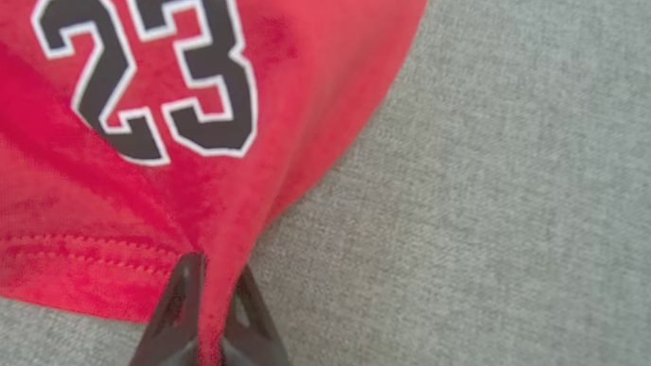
how far away is the spot at pixel x=111, y=277 from the spot at pixel x=292, y=102
I need it in cm. A rough figure will do. Leave out the unit. Answer: 5
Tell me the distance from the viewpoint to the spot at pixel x=132, y=1. I need it in cm. A rough figure will do. Leave out the unit. Answer: 7
Let me know the depth of the spot at pixel x=111, y=277. I need it in cm. A rough figure will do. Leave out the unit. Answer: 9
What is the distance between the spot at pixel x=635, y=97 and the spot at pixel x=349, y=199, measured point to point? I need it in cm. A rough figure will do. Leave out the unit. Answer: 8
Does the spot at pixel x=635, y=97 appear closer to the camera than the spot at pixel x=292, y=102 in this picture? Return a boolean. Answer: False
depth of the spot at pixel x=349, y=199
I need it in cm. A rough figure will do. Leave out the unit. Answer: 11
What is the direct line distance between the spot at pixel x=132, y=1 and the spot at pixel x=645, y=118? I need it in cm. A rough figure will do. Leave out the unit. Answer: 12
